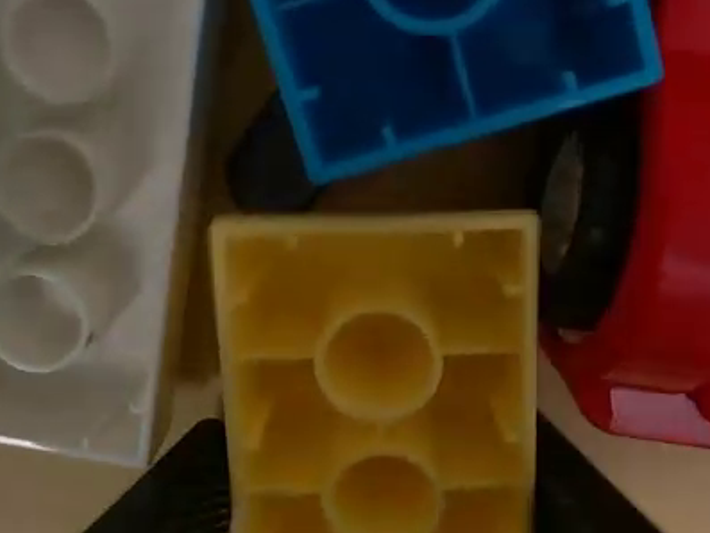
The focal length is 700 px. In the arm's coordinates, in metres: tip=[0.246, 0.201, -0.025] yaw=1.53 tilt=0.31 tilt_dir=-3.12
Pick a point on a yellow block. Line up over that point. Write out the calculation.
Yellow block: pixel (381, 399)
Going straight down, the gripper lands at: (369, 453)
Gap right in the picture ≈ 0.001 m
Gap up in the picture ≈ 0.017 m
Picture right, in the arm's axes = (cos(yaw), sin(yaw)) = (cos(1.53), sin(1.53)) = (0.041, 0.999)
Picture up, in the arm's axes = (-sin(yaw), cos(yaw)) = (-0.999, 0.041)
Move = gap right * picture right + gap up * picture up = 0.001 * (0.041, 0.999) + 0.017 * (-0.999, 0.041) = (-0.017, 0.002) m
New position = tip + move = (0.246, 0.201) + (-0.017, 0.002) = (0.229, 0.203) m
Length of the move = sqrt((-0.017)^2 + 0.002^2) = 0.017 m
Lined up before moving (within 0.02 m)? 0.017 < 0.02, so yes
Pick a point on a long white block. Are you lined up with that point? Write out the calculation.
Long white block: pixel (56, 140)
Going straight down, the gripper lands at: (369, 453)
Gap right in the picture ≈ -0.036 m
Gap up in the picture ≈ 0.043 m
Picture right, in the arm's axes = (cos(yaw), sin(yaw)) = (cos(1.53), sin(1.53)) = (0.041, 0.999)
Picture up, in the arm's axes = (-sin(yaw), cos(yaw)) = (-0.999, 0.041)
Move = gap right * picture right + gap up * picture up = -0.036 * (0.041, 0.999) + 0.043 * (-0.999, 0.041) = (-0.044, -0.034) m
New position = tip + move = (0.246, 0.201) + (-0.044, -0.034) = (0.202, 0.167) m
Length of the move = sqrt((-0.044)^2 + (-0.034)^2) = 0.056 m
Lined up (within 0.02 m)? 0.056 >= 0.02, so no
